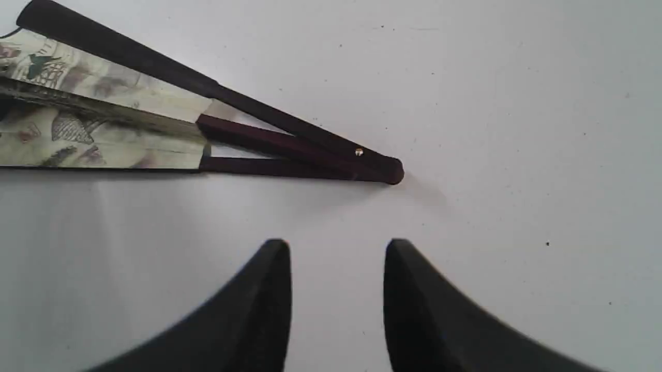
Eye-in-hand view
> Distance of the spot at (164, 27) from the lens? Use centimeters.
Close to 35.9 centimeters.
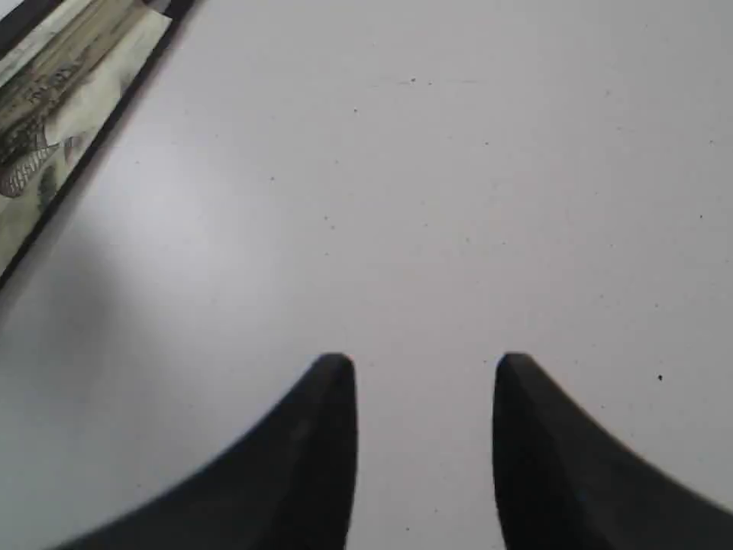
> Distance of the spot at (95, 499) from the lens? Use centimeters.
Close to 31.9 centimeters.
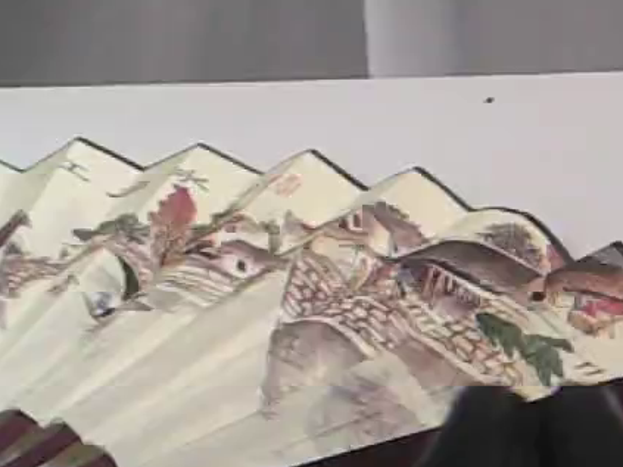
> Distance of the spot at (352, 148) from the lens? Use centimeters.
Close to 63.8 centimeters.
